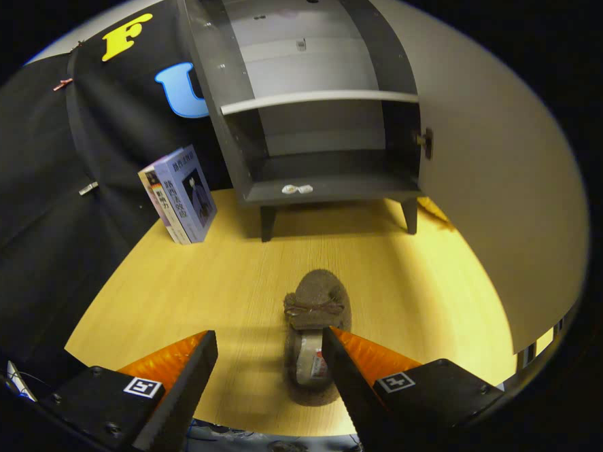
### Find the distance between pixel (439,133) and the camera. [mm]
248 millimeters

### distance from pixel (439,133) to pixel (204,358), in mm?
383 millimeters

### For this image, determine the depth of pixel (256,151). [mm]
487 millimeters

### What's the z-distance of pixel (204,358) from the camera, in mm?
98 millimeters

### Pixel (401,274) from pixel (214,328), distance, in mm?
339 millimeters

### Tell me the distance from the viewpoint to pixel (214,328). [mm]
304 millimeters

